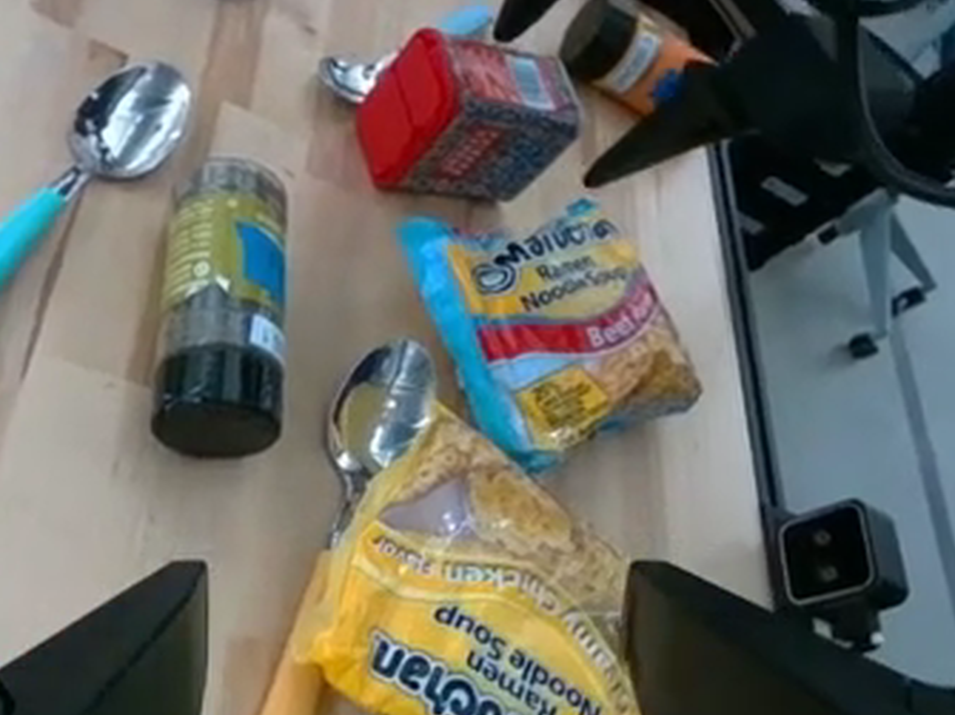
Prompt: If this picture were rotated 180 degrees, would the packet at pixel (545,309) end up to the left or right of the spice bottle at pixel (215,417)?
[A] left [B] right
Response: A

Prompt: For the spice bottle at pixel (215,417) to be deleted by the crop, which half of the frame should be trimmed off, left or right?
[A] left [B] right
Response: A

